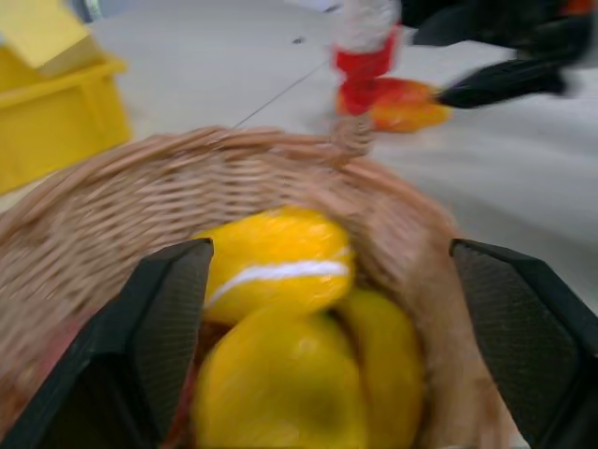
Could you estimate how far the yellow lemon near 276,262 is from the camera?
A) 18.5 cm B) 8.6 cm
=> A
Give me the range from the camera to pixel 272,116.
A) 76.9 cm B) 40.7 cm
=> B
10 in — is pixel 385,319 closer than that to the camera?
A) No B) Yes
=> B
